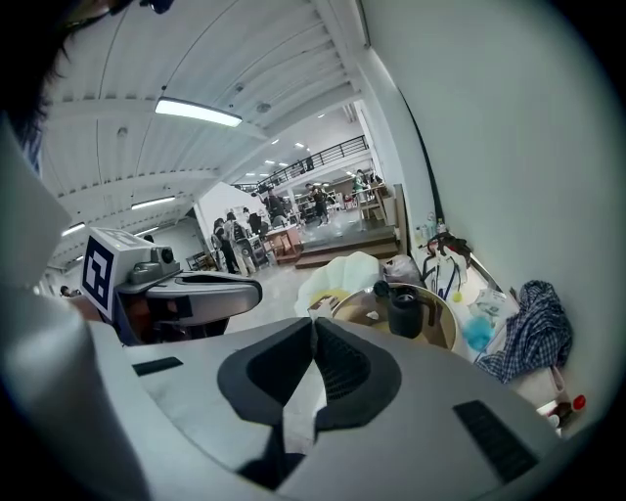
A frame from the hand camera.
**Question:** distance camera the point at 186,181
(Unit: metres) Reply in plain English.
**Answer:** Roughly 3.08 metres from the viewpoint.

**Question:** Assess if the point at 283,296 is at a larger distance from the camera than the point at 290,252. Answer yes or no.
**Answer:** No.

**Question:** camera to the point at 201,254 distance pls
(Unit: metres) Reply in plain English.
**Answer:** The camera is 4.89 metres from the point at 201,254.

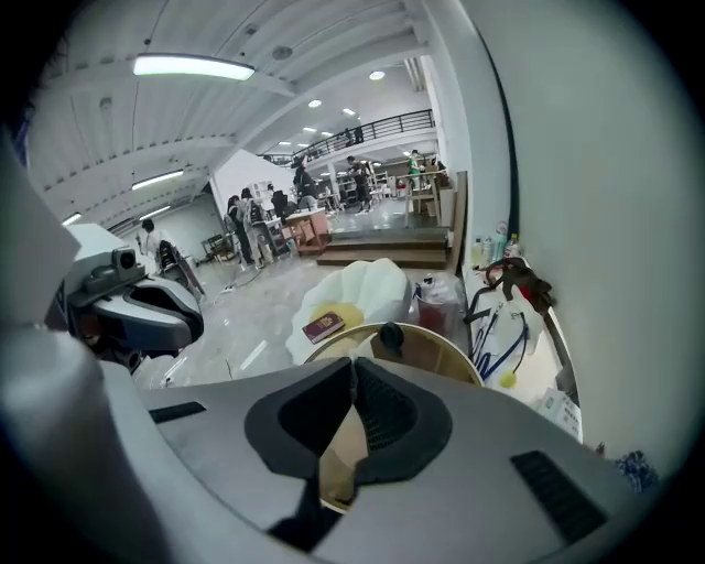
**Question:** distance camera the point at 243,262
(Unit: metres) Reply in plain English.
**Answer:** Roughly 3.42 metres from the viewpoint.

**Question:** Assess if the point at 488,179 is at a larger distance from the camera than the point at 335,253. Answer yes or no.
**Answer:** No.

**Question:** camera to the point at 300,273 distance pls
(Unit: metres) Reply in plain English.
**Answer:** The camera is 2.44 metres from the point at 300,273.

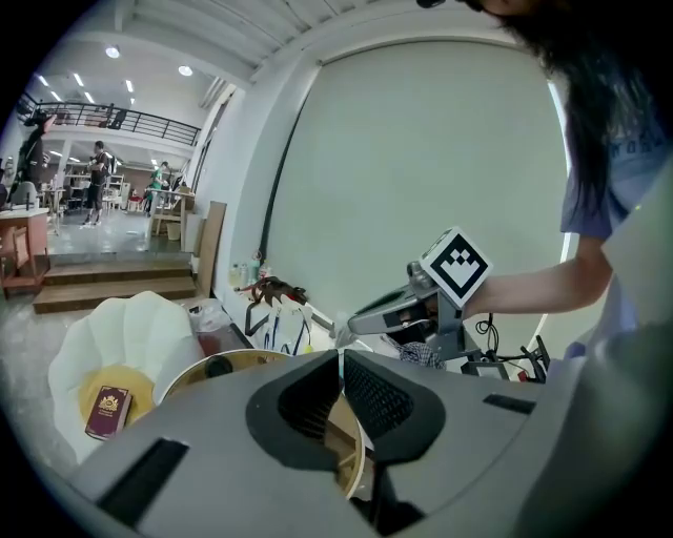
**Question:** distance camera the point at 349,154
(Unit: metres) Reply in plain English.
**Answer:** Roughly 0.75 metres from the viewpoint.

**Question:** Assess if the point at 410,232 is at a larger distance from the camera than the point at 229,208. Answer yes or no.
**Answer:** No.

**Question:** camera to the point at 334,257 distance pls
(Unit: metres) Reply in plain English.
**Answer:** The camera is 0.84 metres from the point at 334,257.

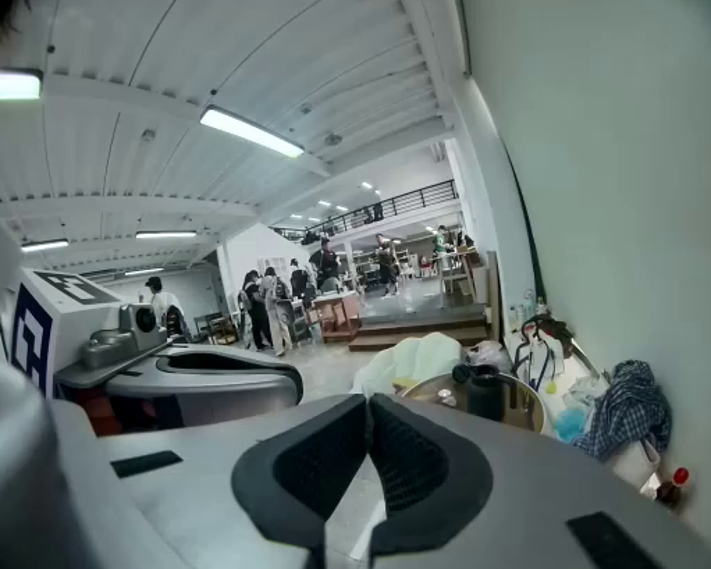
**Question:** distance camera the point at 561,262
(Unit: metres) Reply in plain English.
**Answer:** Roughly 0.82 metres from the viewpoint.

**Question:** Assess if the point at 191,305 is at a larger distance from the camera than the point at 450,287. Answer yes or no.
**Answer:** Yes.

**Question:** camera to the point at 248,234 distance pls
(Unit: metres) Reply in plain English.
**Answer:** The camera is 5.19 metres from the point at 248,234.

